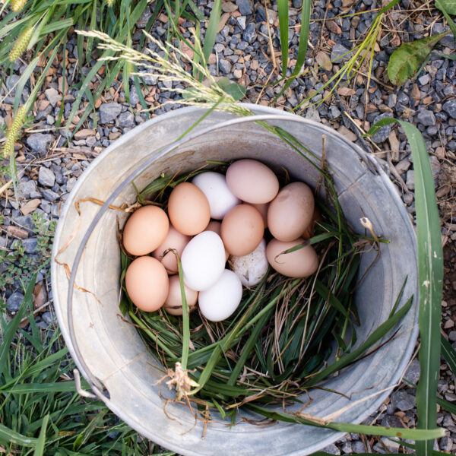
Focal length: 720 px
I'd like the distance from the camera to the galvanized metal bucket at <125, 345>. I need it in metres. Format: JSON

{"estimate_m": 0.664}

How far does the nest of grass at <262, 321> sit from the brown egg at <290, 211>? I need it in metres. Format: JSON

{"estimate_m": 0.113}

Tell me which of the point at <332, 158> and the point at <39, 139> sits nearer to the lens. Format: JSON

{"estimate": "point at <332, 158>"}

